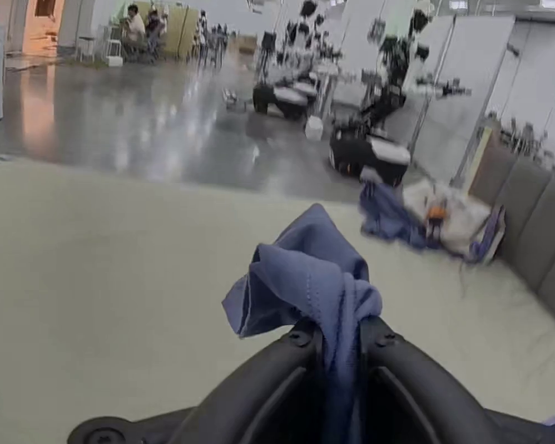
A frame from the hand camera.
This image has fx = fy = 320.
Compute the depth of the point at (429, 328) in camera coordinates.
I'd say 70.2 centimeters.

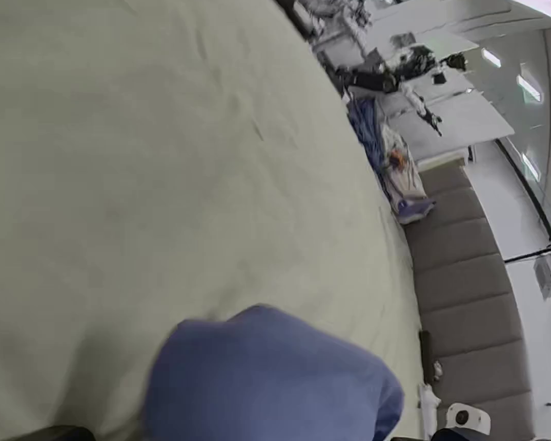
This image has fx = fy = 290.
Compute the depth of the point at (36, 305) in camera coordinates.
I'd say 6.4 centimeters.

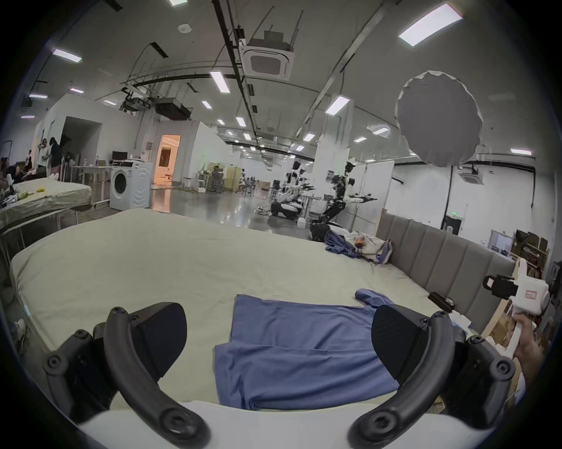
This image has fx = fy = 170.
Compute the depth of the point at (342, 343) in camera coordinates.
I'd say 33.9 centimeters.

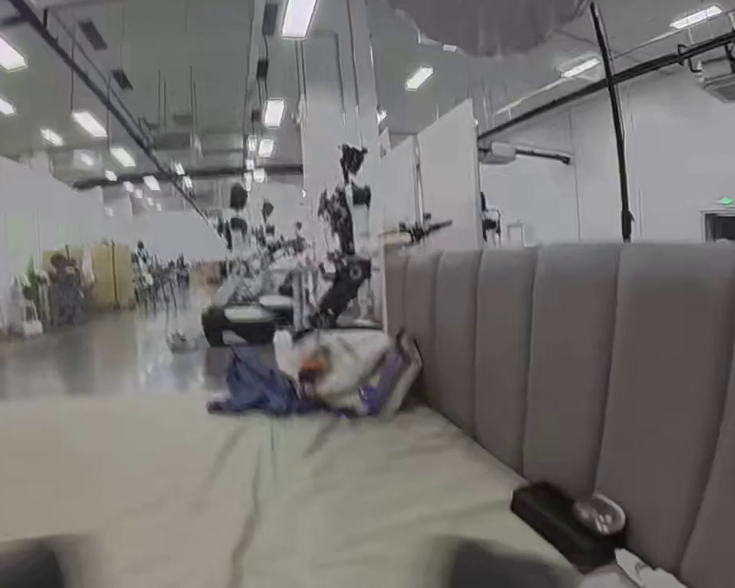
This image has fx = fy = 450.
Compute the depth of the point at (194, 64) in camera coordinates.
I'd say 678.5 centimeters.

